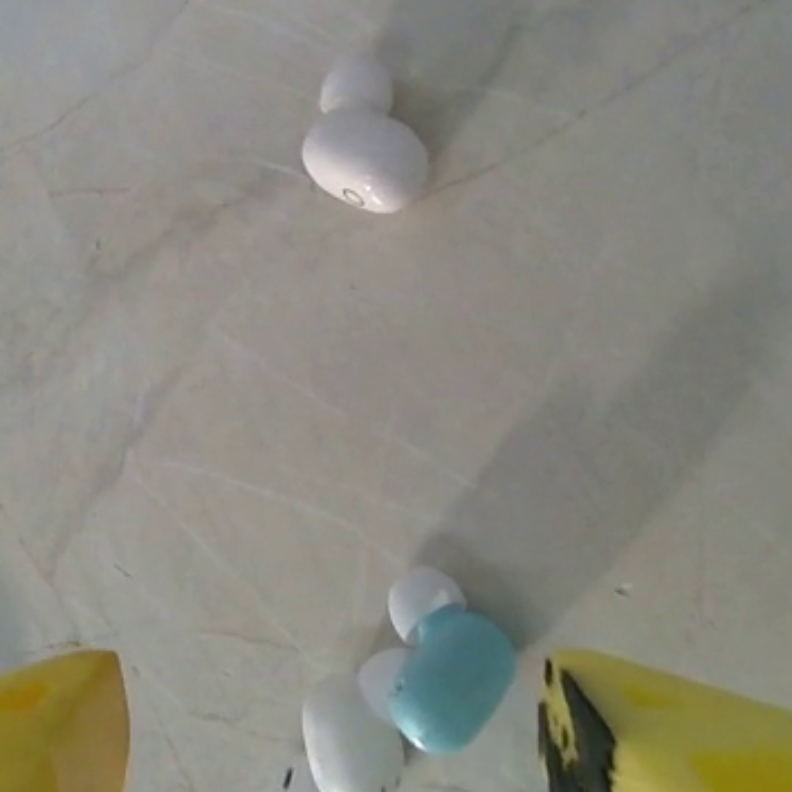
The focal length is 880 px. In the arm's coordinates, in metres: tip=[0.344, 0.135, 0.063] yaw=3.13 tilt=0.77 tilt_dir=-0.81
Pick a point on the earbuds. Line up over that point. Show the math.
Earbuds: at (443, 680)
Where the gripper would land: (523, 607)
Gap right in the image ≈ -0.007 m
Gap up in the image ≈ -0.009 m
Image right, in the arm's axes = (cos(yaw), sin(yaw)) = (cos(3.13), sin(3.13)) = (-1.000, 0.012)
Image up, in the arm's axes = (-sin(yaw), cos(yaw)) = (-0.012, -1.000)
Move = gap right × image right + gap up × image up = -0.007 × (-1.000, 0.012) + (-0.009) × (-0.012, -1.000) = (0.007, 0.009) m
New position = tip + move = (0.344, 0.135) + (0.007, 0.009) = (0.351, 0.144) m
Length of the move = √(0.007² + 0.009²) = 0.011 m
Lined up before moving (within 0.02 m)? 0.011 < 0.02, so yes
